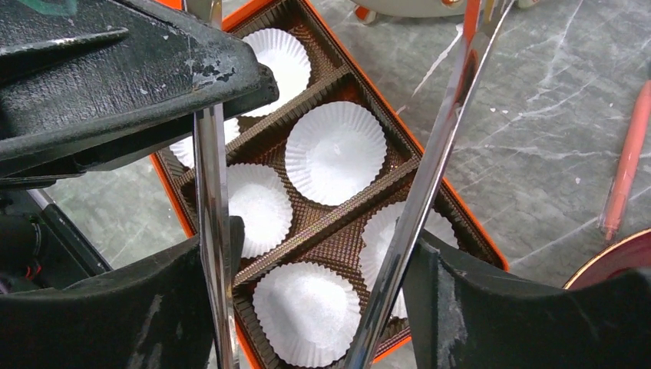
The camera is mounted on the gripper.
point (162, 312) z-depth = 8 centimeters
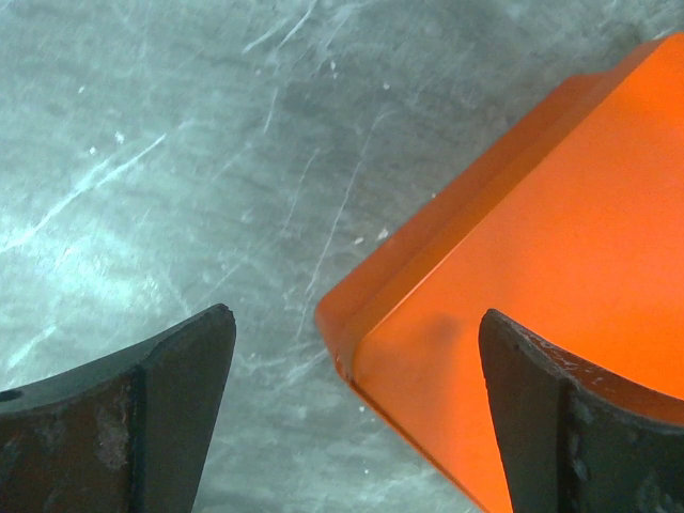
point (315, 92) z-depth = 21 centimeters
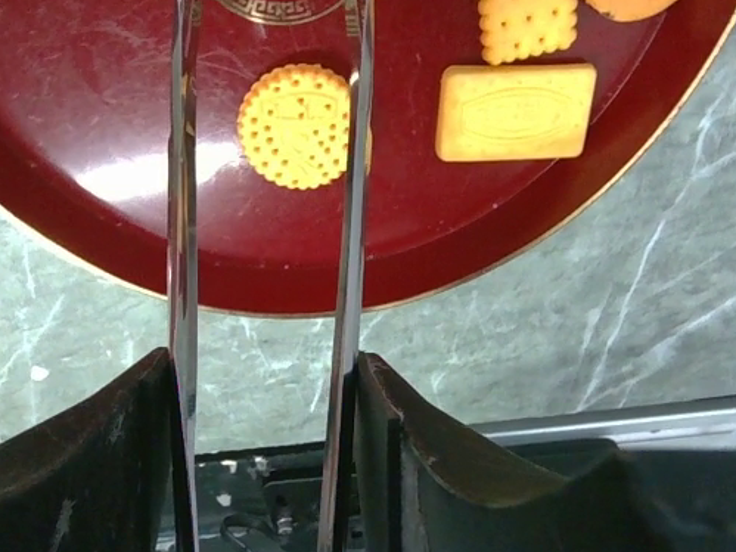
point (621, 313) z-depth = 32 centimeters
